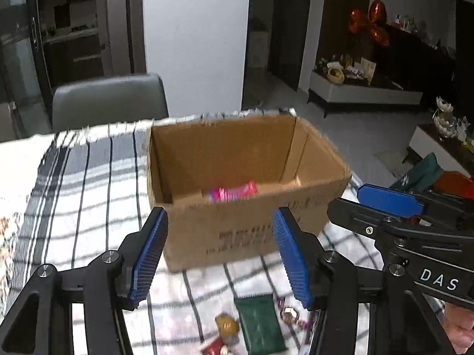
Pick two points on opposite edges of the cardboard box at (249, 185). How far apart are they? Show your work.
Physical size: about 19.8 cm
Endpoints: (239, 118), (261, 254)
Size in the image = sqrt((261 - 239)^2 + (254 - 118)^2) = 138 px
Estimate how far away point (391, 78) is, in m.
2.352
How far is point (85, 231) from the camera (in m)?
0.335
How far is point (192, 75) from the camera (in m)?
1.352
